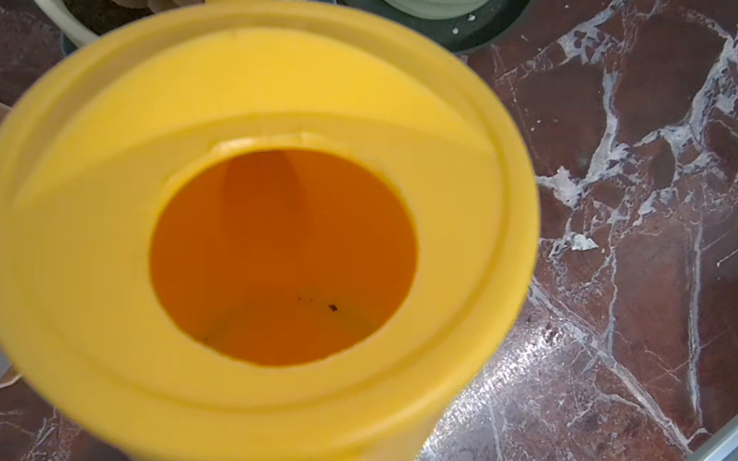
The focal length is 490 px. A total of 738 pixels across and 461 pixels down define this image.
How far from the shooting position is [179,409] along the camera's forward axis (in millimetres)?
56

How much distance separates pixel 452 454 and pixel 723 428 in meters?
0.18

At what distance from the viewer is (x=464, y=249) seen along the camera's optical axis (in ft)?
0.25

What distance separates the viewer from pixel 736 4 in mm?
341

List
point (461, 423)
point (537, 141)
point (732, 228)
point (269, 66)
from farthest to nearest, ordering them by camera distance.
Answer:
point (732, 228) > point (537, 141) > point (461, 423) > point (269, 66)

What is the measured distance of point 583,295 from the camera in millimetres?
304

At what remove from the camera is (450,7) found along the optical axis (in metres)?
0.28

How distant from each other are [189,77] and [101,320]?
0.04 m

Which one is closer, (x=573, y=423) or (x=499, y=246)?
(x=499, y=246)

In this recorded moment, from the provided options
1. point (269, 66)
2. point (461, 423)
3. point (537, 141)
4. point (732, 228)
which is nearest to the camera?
point (269, 66)

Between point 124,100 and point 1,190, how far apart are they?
0.88 inches

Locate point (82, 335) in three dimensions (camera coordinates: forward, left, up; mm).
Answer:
(61, 38, -13)

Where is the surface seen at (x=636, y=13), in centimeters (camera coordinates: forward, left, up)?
(32.6, -16.1, 12.0)

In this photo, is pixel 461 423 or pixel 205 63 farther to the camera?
pixel 461 423

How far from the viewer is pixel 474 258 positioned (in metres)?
0.07

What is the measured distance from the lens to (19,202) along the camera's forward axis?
70 millimetres

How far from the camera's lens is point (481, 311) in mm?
70

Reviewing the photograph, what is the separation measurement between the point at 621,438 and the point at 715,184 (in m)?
0.16

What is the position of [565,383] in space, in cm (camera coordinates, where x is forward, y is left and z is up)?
(29.7, -12.0, -8.9)

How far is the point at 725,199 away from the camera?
33.0cm

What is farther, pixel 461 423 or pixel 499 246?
pixel 461 423

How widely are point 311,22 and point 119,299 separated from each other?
56mm

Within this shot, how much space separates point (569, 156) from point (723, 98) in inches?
4.38
